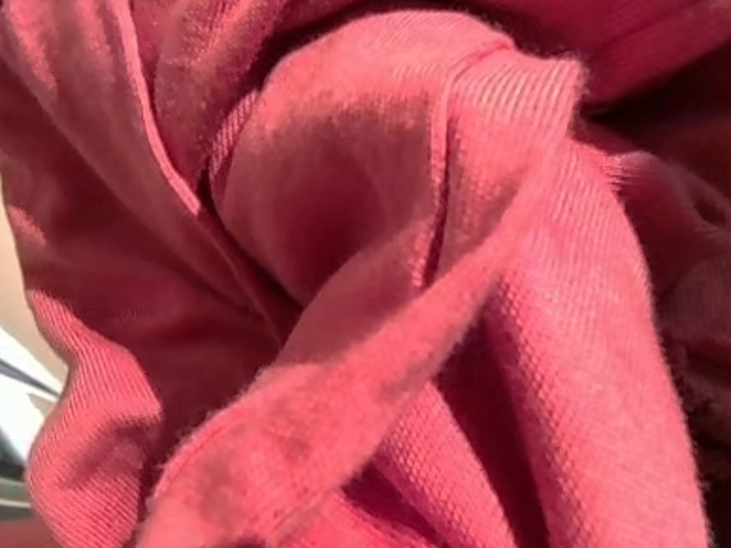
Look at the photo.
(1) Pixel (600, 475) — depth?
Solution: It's about 62 mm away.
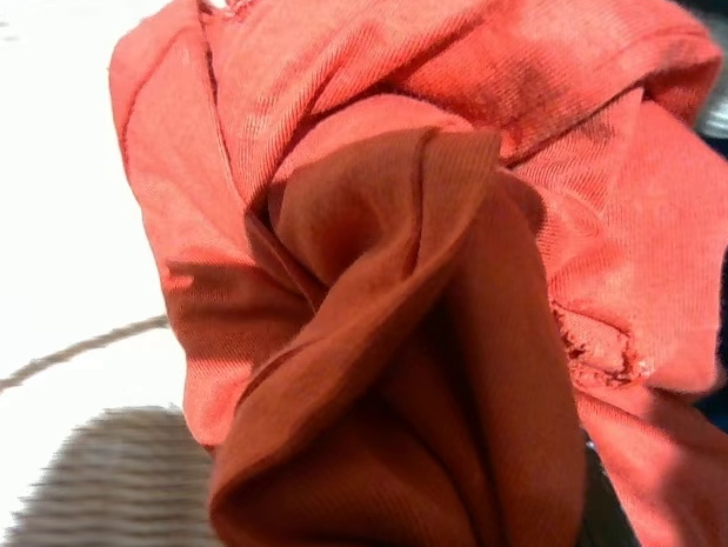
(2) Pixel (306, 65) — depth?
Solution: It's about 107 mm away.
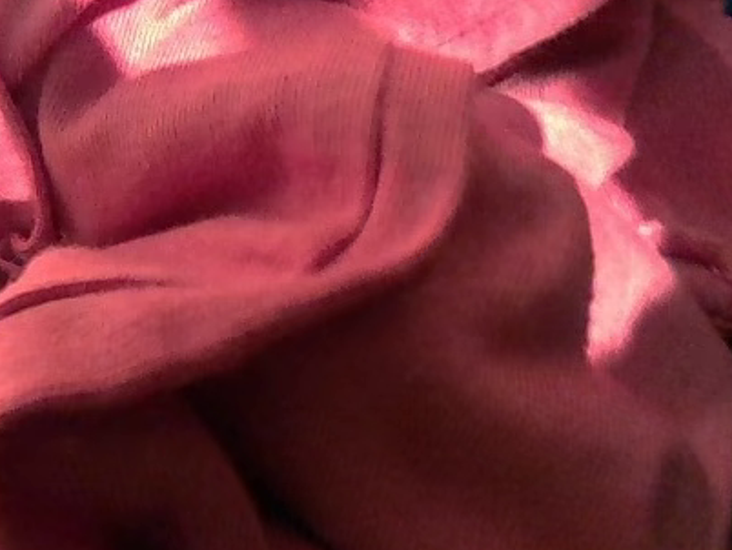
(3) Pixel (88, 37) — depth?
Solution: It's about 92 mm away.
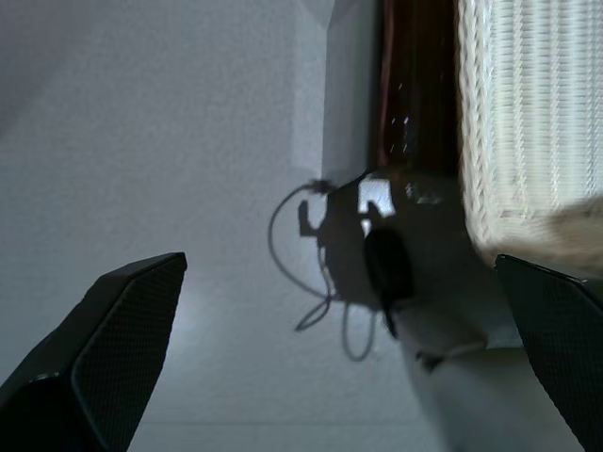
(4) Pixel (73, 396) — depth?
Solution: It's about 61 mm away.
